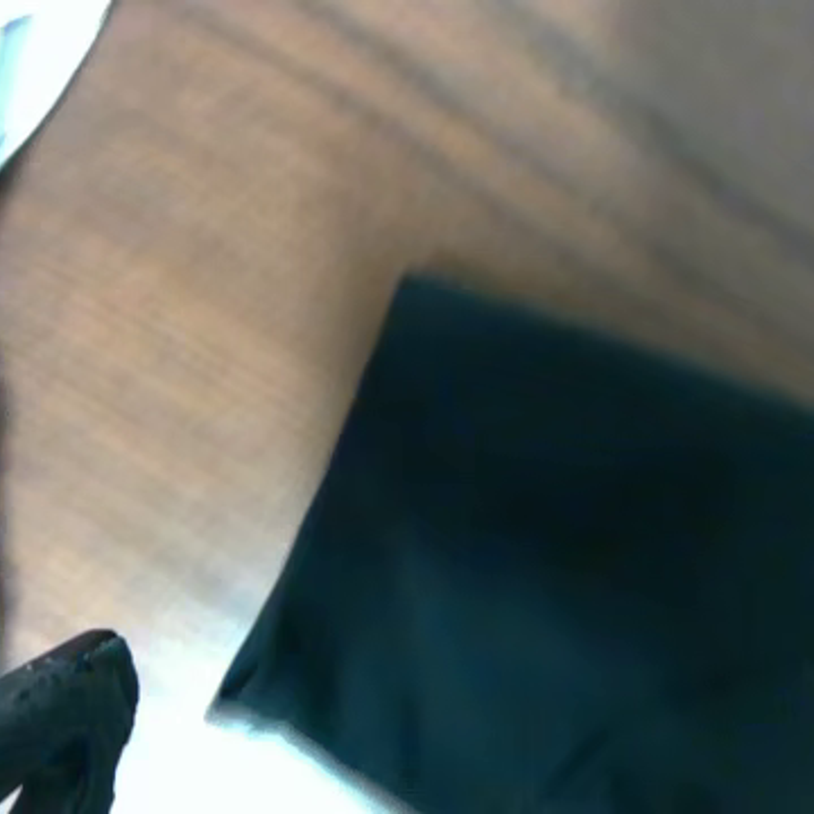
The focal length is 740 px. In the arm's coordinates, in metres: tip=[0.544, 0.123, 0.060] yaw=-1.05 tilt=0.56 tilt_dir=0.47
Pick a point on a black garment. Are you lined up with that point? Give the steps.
Black garment: pixel (602, 539)
Where the gripper would land: (465, 594)
Offset right in the picture ~ 0.030 m
Offset up in the picture ~ 0.012 m
Picture right, in the arm's axes = (cos(yaw), sin(yaw)) = (cos(-1.05), sin(-1.05)) = (0.498, -0.867)
Picture up, in the arm's axes = (-sin(yaw), cos(yaw)) = (0.867, 0.498)
Move = offset right * picture right + offset up * picture up = 0.030 * (0.498, -0.867) + 0.012 * (0.867, 0.498) = (0.025, -0.020) m
Goal = tip + move = (0.544, 0.123) + (0.025, -0.020) = (0.569, 0.103) m
Length of the move = sqrt(0.025**2 + (-0.020)**2) = 0.032 m
Lined up (within 0.02 m)? 0.032 >= 0.02, so no
